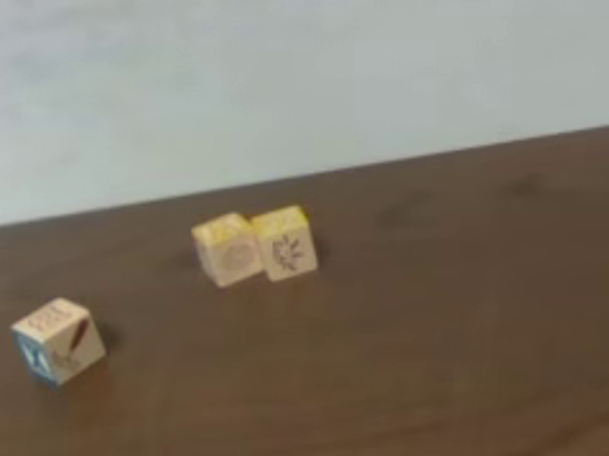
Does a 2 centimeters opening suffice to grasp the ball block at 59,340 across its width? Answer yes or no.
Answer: no
